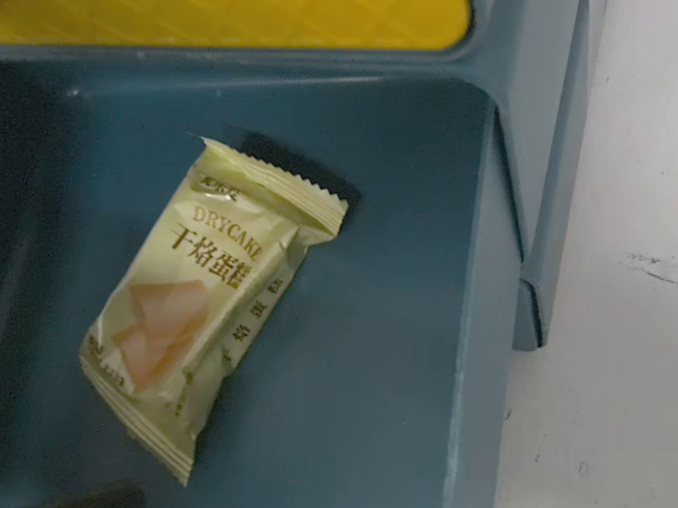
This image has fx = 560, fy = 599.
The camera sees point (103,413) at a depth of 199 millimeters.
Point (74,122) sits 243 millimeters from the camera.
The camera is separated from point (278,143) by 197 millimeters.
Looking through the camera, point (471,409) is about 104 millimeters away.
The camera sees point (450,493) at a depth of 92 millimeters.
